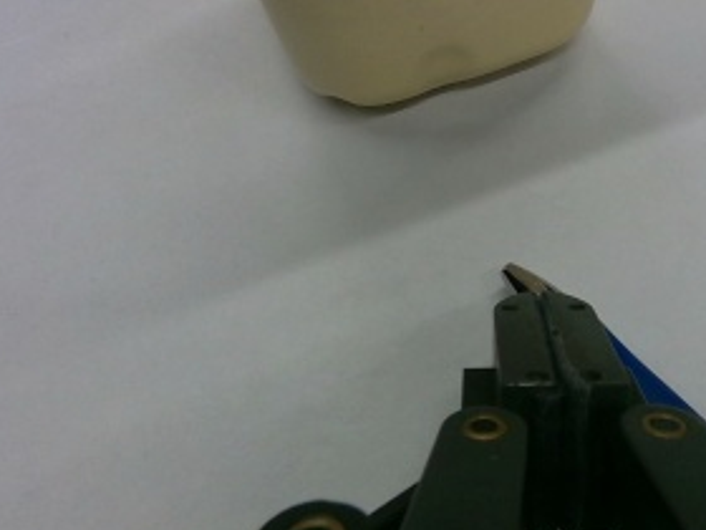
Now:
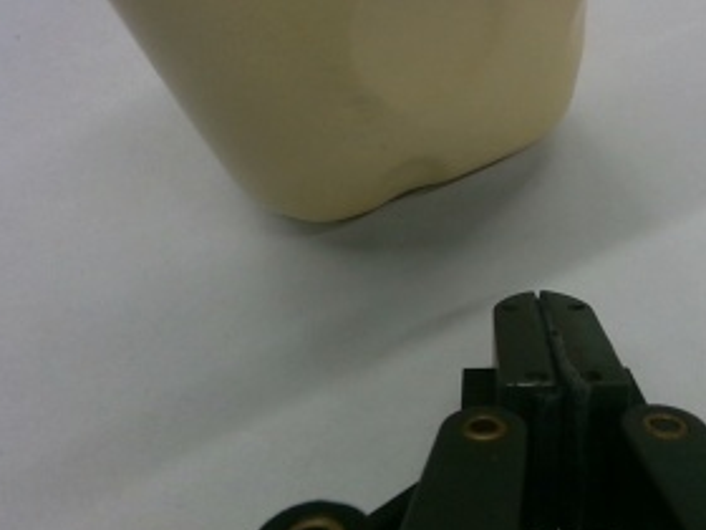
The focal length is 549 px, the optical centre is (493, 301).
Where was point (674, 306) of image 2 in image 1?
[676, 193]
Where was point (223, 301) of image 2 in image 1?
[277, 173]
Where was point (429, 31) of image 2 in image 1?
out of view
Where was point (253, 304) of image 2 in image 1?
[303, 176]
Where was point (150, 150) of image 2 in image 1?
[217, 51]
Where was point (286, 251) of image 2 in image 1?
[332, 135]
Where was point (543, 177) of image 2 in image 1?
[565, 83]
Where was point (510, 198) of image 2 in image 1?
[534, 98]
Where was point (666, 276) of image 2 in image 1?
[671, 168]
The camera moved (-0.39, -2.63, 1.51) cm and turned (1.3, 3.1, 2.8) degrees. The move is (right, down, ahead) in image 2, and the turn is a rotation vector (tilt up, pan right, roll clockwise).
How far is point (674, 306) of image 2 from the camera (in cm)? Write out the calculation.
In image 1: (676, 193)
Lens distortion: small
With the camera's turn undone = (676, 193) rotated by (-1.3, -3.1, -2.8) degrees = (638, 200)
Shift in y = 200 - 306 = -106 px
Pixels from centre = 200 - 301 = -101 px
Depth = (focal length * move down - pixels from centre * move ahead) / shift = (549 * (-2.63) - (-101) * 1.51) / (-106) = (-1443.87 - (-152.51)) / (-106) = -1291.36 / (-106) = 12.2 cm
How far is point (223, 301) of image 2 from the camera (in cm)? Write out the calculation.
In image 1: (277, 173)
Lens distortion: small
With the camera's turn undone = (277, 173) rotated by (-1.3, -3.1, -2.8) degrees = (237, 195)
Shift in y = 195 - 301 = -106 px
Pixels from centre = 195 - 301 = -106 px
Depth = (focal length * move down - pixels from centre * move ahead) / shift = (549 * (-2.63) - (-106) * 1.51) / (-106) = (-1443.87 - (-160.06)) / (-106) = -1283.81 / (-106) = 12.1 cm
